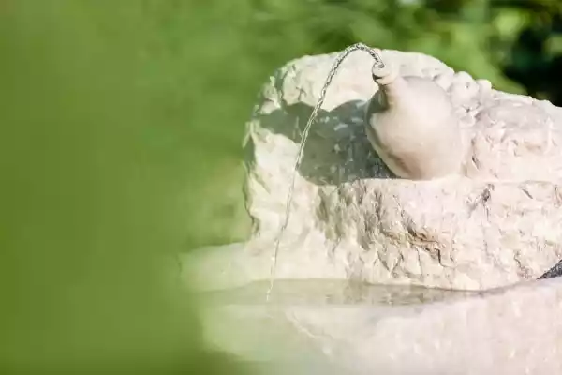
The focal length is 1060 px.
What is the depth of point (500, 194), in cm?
217.2
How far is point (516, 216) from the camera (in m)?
2.18
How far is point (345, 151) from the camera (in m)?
2.32
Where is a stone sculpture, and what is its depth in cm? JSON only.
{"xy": [414, 127], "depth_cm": 207.1}
